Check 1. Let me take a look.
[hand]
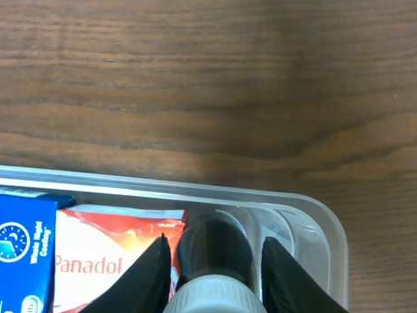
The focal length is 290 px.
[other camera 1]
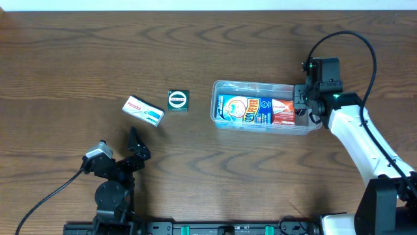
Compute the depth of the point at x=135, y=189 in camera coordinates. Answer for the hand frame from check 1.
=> Close to 7.6 inches.
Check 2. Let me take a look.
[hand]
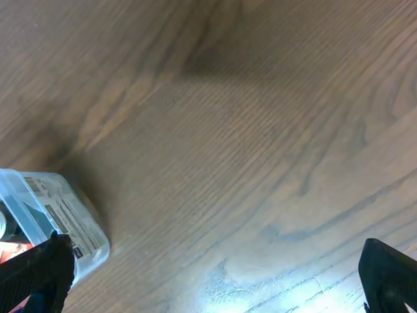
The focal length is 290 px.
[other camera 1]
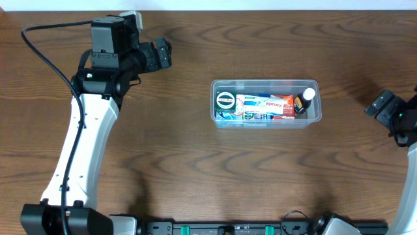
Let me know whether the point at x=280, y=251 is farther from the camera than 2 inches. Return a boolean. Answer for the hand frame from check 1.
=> true
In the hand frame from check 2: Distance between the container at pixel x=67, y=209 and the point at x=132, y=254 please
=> 3.1 inches
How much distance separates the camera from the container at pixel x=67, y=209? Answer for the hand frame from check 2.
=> Roughly 10.8 inches from the viewpoint.
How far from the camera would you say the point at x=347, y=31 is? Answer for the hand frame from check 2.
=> I'd say 10.9 inches.
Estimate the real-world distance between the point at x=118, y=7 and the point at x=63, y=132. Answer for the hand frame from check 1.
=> About 3.8 inches, straight-line.
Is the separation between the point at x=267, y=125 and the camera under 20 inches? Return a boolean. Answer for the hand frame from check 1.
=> true
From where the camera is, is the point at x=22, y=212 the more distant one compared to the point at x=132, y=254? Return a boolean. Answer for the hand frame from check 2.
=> false
